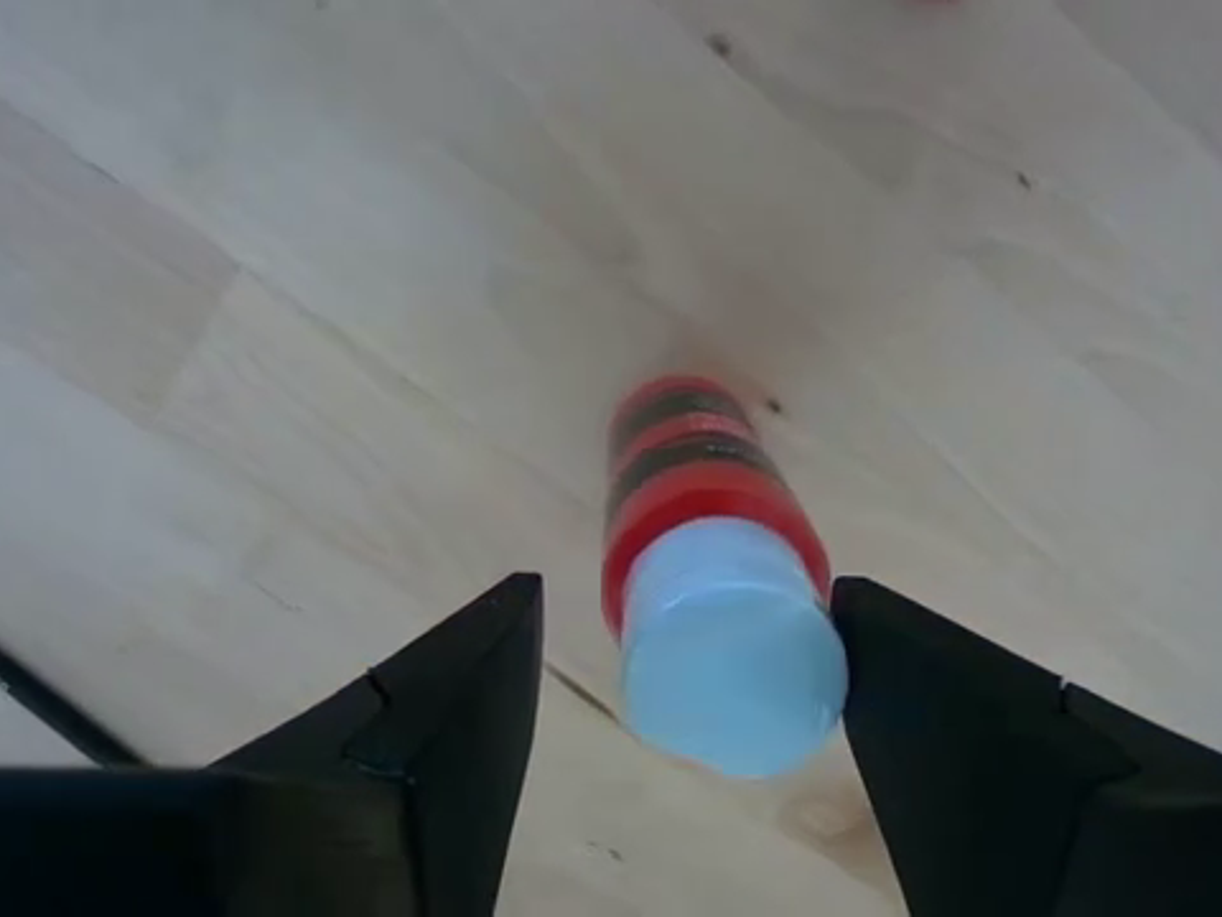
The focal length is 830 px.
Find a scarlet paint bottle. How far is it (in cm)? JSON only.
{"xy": [716, 574], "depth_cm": 9.7}
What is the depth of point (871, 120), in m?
0.17
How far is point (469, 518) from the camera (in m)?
0.20
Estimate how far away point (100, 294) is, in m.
0.18
